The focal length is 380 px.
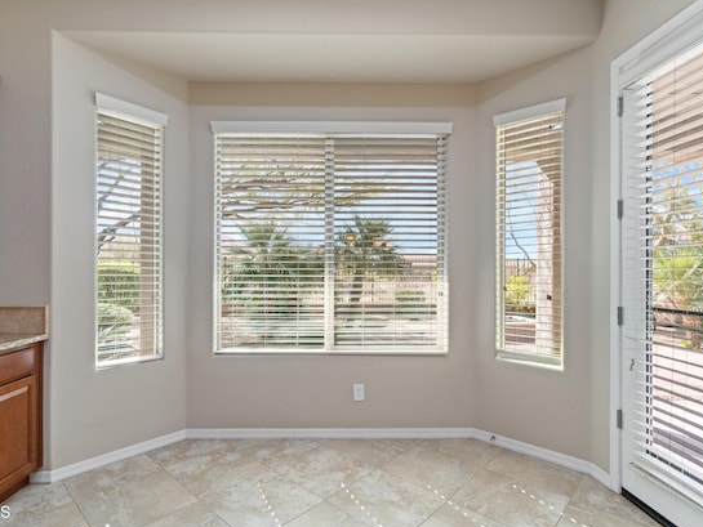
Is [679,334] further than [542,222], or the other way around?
[542,222]

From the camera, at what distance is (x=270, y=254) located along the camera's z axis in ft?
9.30

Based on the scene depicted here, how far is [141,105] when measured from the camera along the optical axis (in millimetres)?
2525

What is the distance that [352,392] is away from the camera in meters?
2.86

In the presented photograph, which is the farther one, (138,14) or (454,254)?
(454,254)

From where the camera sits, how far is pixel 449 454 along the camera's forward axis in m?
2.65

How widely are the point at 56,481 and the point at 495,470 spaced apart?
2.64 metres

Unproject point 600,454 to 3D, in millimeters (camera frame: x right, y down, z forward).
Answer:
(1476, 1136, 2382)

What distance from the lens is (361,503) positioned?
2072 mm

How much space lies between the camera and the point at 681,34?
1.89 metres

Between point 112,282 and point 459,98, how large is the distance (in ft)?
9.07

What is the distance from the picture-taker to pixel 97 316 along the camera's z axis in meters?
2.36

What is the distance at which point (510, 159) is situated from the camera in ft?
9.12

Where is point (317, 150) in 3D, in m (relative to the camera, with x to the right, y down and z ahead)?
(-0.26, -0.85, 2.85)

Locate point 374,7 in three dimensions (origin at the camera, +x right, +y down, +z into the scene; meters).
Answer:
(0.13, -1.52, 2.28)

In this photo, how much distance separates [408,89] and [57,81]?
2270mm

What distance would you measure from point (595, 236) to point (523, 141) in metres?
0.80

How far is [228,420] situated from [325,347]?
2.94 ft

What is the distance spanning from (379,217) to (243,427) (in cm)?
186

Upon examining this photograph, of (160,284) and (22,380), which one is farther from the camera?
(160,284)

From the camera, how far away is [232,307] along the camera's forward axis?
2.83 m
